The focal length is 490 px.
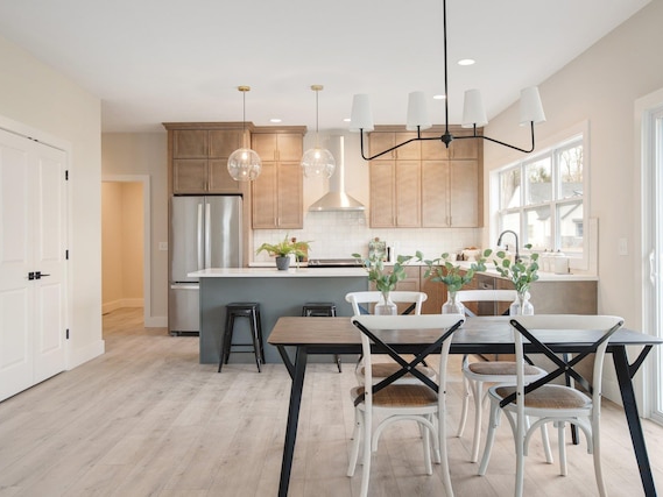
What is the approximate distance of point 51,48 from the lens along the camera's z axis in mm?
3939

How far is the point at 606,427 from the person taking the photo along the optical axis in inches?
123

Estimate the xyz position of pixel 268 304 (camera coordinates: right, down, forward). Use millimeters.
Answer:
(-625, 554, 4883)

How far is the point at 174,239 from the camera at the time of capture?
626cm

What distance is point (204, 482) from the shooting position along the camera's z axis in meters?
2.39

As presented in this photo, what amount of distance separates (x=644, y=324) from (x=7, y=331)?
4.61m

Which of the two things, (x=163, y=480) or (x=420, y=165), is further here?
(x=420, y=165)

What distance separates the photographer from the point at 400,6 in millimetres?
3299

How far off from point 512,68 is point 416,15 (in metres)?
1.45

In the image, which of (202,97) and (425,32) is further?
(202,97)

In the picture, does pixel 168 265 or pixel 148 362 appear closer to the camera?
pixel 148 362

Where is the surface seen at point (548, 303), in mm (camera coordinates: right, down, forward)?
(1739, 440, 4005)

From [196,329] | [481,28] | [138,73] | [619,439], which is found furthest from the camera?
[196,329]

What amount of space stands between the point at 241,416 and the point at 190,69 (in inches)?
119

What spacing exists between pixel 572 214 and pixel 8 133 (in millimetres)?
4861

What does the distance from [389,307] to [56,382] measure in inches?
126

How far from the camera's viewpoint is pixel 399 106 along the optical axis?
18.7ft

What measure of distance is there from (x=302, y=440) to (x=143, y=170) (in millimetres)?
5143

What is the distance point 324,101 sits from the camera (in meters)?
5.48

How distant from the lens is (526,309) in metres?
2.60

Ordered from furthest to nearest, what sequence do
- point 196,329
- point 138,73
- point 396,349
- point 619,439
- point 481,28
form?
point 196,329 > point 138,73 > point 481,28 > point 619,439 > point 396,349

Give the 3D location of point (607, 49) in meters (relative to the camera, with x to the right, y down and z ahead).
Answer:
(2.06, -1.49, 3.73)

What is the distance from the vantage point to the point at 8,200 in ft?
12.4
